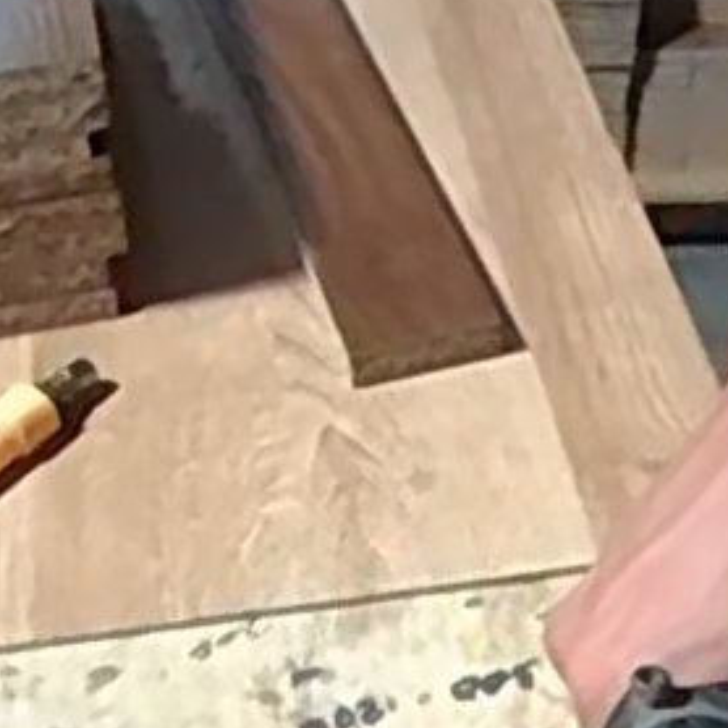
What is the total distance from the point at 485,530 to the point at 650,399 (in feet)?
0.286

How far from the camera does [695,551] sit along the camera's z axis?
40.6 cm

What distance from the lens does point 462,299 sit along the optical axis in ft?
2.354

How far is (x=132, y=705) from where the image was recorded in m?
0.586

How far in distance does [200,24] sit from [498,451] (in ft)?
1.178

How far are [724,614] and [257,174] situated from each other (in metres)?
0.506

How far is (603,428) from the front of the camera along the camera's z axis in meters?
0.667

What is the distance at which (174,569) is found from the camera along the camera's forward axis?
628 millimetres

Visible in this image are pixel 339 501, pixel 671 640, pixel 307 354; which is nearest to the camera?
pixel 671 640

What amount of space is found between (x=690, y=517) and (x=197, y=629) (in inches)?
9.49

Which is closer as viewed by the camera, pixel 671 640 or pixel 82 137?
pixel 671 640

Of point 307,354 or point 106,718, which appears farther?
point 307,354

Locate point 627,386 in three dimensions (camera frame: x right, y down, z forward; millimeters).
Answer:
(99, 9, 686)

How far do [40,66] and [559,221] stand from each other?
0.237m

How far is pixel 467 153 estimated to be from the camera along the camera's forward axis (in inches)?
32.06

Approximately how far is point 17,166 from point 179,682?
0.215 metres

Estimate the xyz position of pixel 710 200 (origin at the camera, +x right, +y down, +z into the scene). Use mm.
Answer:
(393, -185, 2073)

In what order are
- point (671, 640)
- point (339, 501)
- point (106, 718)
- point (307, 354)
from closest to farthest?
point (671, 640), point (106, 718), point (339, 501), point (307, 354)

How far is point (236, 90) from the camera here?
886 millimetres

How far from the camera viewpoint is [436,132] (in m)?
0.828

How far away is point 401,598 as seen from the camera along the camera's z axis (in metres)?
0.614

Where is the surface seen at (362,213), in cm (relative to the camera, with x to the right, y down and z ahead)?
(-0.1, -6.3, 75.5)

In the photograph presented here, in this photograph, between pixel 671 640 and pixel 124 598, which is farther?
pixel 124 598
